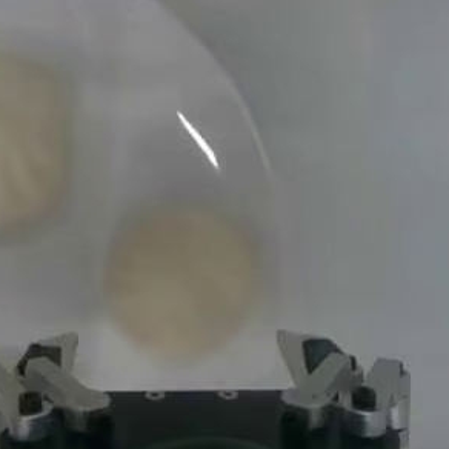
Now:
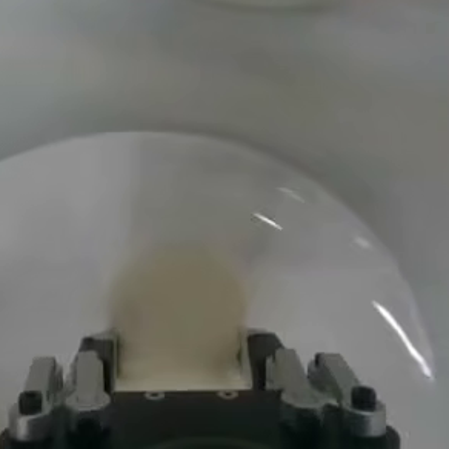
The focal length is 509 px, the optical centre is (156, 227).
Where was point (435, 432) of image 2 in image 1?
[269, 252]
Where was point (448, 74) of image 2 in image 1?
out of view
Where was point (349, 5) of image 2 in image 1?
out of view
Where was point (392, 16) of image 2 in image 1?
out of view
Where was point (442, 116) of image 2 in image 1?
out of view
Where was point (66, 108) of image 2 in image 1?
out of view
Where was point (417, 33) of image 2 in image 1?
out of view
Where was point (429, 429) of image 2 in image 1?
[263, 249]
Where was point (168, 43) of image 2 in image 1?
out of view
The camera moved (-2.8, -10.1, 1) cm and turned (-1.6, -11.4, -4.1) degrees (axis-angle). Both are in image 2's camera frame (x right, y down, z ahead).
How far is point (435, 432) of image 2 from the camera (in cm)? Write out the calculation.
Same point in image 1: (269, 252)
Lens distortion: small
With the camera's turn undone = (269, 252) rotated by (1.6, 11.4, 4.1) degrees = (380, 251)
Disparity in y = 251 - 432 = -181 px
Pixels from centre = 251 - 227 = 24 px
Depth = (focal length × move down - pixels from centre × move ahead) / disparity = (509 × (-10.1) - 24 × 1) / (-181) = (-5140.9 - 24) / (-181) = -5164.9 / (-181) = 28.5 cm
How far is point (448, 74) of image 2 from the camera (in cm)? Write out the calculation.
Same point in image 1: out of view, so can't triangulate
Depth ≈ 27.5 cm
